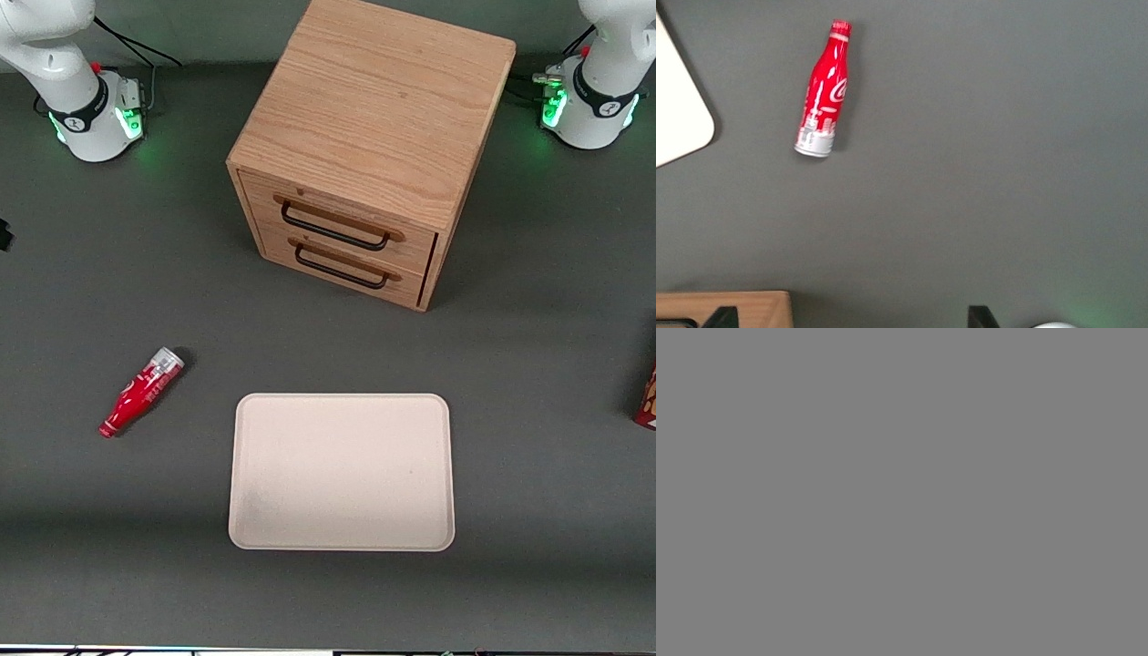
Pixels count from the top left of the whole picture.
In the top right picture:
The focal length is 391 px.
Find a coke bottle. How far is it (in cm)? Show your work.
Pixel: (824, 92)
Opposite edges: (811, 157), (842, 20)
Span in the image = √((842 − 811)² + (157 − 20)²) = 140 px
True span ≈ 18.8 cm
Depth = focal length × true span / span in the image = 391 × 18.8 / 140 = 52.5 cm
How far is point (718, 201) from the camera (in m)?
0.612
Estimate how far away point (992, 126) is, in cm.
58.9
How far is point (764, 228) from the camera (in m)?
0.625
